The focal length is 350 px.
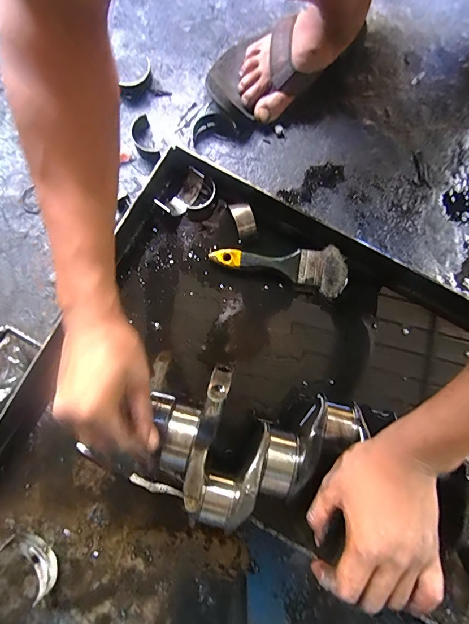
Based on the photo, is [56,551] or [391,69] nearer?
[56,551]

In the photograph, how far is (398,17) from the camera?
1.809ft

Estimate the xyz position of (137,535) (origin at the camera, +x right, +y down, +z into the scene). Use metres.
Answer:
(-0.114, 0.263, 0.410)

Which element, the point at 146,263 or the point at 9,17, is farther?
the point at 146,263

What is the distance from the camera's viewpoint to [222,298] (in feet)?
1.500

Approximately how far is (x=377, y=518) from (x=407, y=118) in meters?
0.539

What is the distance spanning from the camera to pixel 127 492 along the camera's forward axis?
42.2 cm

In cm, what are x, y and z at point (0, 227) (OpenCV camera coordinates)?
(-33.3, -12.0, 49.4)

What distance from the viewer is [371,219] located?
494 mm

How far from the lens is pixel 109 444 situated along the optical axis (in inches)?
11.14

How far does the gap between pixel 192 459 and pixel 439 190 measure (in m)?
0.491

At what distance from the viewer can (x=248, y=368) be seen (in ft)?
1.758

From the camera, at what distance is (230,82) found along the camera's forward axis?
0.504 metres

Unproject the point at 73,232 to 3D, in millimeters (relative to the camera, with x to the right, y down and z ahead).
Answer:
(-127, -63, 275)

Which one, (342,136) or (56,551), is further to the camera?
(342,136)

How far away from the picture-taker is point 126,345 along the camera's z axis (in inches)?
11.62

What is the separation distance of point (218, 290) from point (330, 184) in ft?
0.742

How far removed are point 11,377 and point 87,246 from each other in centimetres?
25.2

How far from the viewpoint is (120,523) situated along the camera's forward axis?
41.3cm

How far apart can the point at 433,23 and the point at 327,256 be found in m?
0.447

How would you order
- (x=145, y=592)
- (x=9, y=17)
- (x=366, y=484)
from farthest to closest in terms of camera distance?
(x=145, y=592) > (x=366, y=484) > (x=9, y=17)

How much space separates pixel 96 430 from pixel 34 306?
10.76 inches

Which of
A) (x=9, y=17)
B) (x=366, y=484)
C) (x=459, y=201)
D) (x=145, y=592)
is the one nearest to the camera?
(x=9, y=17)
